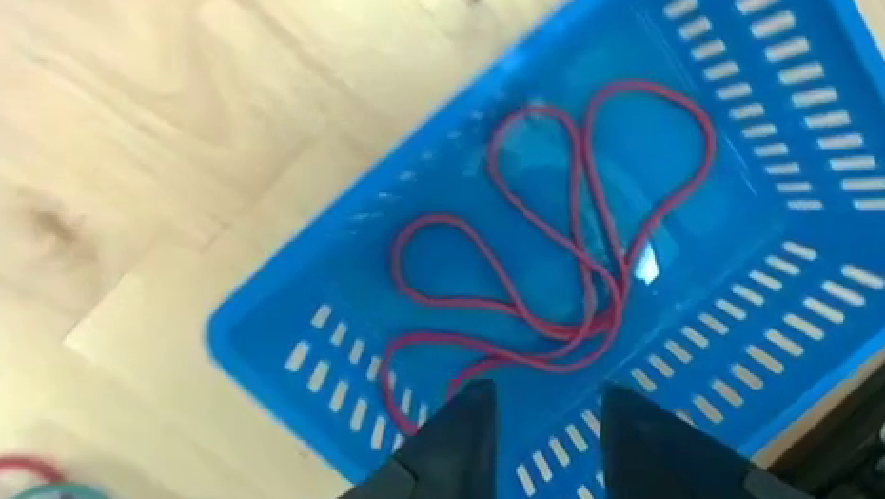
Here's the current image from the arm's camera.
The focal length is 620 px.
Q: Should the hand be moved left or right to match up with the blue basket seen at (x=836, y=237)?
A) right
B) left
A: A
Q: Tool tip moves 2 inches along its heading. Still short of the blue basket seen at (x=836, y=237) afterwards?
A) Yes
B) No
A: A
